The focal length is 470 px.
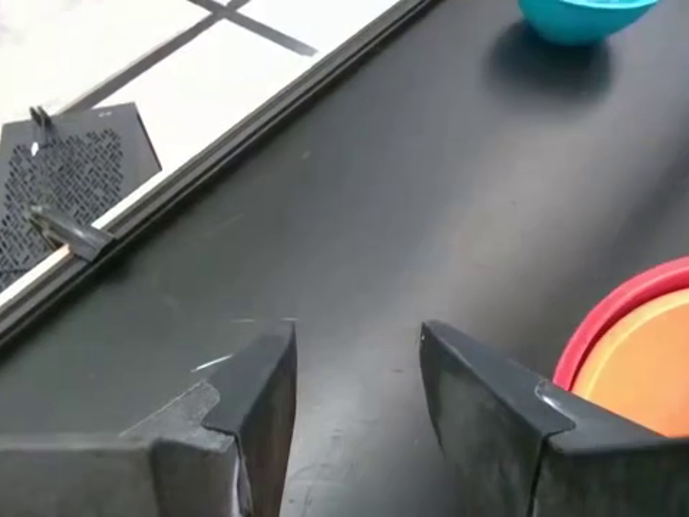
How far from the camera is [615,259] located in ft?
1.202

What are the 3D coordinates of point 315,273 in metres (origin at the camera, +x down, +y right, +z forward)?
(0.012, -0.023, 0.357)

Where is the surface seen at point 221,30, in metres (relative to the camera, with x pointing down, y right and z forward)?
(-0.941, -0.509, 1.889)

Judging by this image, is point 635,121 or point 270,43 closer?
point 635,121

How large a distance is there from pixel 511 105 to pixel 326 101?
0.607 ft

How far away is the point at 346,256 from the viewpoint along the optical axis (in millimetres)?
366

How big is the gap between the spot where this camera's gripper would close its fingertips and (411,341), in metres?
0.222

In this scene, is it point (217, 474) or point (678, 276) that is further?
point (678, 276)

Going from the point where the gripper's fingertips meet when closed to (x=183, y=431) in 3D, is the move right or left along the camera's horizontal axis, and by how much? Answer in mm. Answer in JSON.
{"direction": "left", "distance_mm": 24}

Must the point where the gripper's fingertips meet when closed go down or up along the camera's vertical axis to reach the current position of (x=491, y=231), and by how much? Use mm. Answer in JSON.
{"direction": "up", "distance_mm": 41}

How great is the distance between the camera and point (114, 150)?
0.815 metres

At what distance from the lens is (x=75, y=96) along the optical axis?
64.71 inches

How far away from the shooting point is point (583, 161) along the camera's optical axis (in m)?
0.427

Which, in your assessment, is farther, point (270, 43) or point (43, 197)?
point (270, 43)

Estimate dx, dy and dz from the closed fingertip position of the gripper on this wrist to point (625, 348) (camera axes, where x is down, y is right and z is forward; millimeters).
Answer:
(23, 129, 117)

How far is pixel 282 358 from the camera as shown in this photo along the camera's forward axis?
0.273 feet

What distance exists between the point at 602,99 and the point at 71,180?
0.784 metres

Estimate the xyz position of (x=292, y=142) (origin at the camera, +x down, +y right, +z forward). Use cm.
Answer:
(-11.0, -5.0, 44.0)

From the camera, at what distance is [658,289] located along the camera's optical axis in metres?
0.241

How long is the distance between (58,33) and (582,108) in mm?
2174

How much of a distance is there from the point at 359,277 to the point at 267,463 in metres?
0.282

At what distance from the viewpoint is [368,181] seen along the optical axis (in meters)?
0.411

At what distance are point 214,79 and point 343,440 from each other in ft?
5.498

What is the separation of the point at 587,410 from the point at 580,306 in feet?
1.007

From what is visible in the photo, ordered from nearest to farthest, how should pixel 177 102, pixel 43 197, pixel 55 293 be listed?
pixel 55 293
pixel 43 197
pixel 177 102

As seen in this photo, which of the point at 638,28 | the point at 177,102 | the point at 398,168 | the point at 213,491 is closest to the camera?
the point at 213,491

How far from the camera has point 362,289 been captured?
13.71 inches
